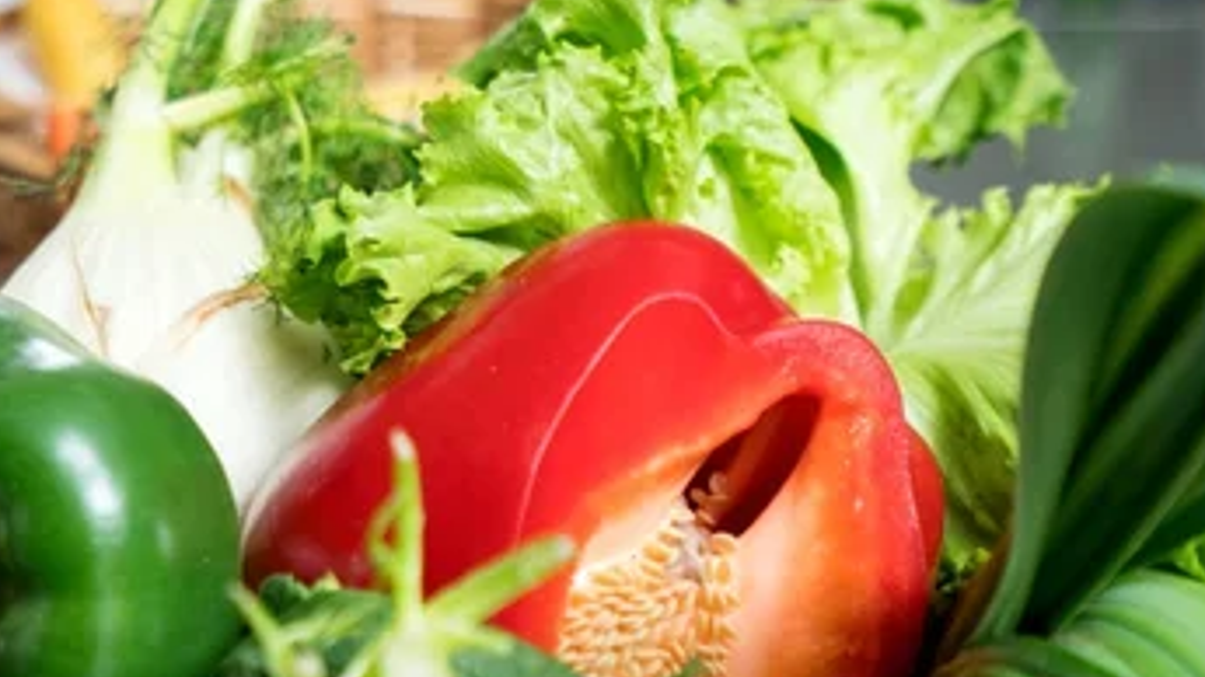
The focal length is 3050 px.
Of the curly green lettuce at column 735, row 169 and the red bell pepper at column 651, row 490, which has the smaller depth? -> Between the red bell pepper at column 651, row 490 and the curly green lettuce at column 735, row 169, the nearer to the camera turns out to be the red bell pepper.
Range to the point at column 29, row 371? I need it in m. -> In this image, the depth of the point at column 29, row 371 is roughly 0.503 m.
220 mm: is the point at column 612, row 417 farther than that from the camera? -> Yes.
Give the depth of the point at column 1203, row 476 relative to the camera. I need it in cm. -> The range from the camera to the point at column 1203, row 476 is 49.0 cm.
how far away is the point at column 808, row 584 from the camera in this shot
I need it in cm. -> Relative to the camera, the point at column 808, row 584 sits at a depth of 53.3 cm.
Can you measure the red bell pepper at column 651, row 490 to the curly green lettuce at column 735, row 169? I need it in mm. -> The straight-line distance between the red bell pepper at column 651, row 490 and the curly green lettuce at column 735, row 169 is 104 mm.
